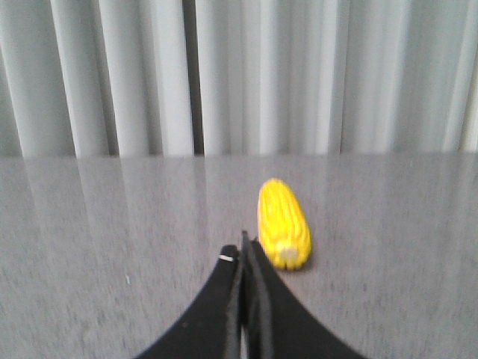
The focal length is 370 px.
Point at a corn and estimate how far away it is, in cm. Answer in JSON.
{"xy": [284, 232], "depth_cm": 35.1}
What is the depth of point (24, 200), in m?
0.543
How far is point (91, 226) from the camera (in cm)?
46.1
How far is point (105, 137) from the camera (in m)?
0.763
